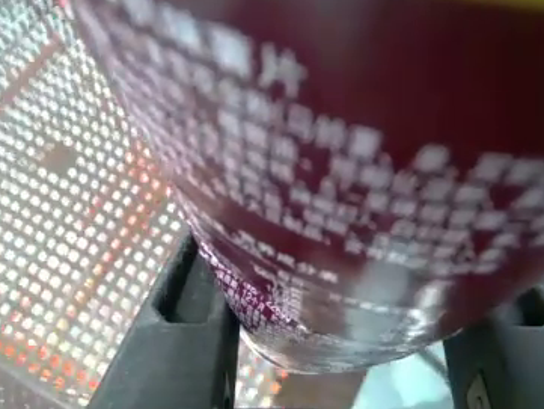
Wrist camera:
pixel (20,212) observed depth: 37.4 centimetres.
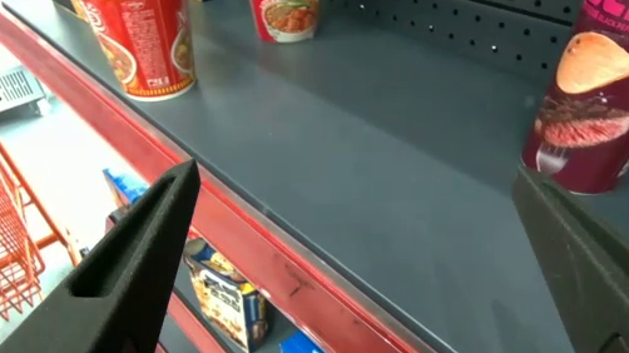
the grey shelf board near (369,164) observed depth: 29.7 centimetres.
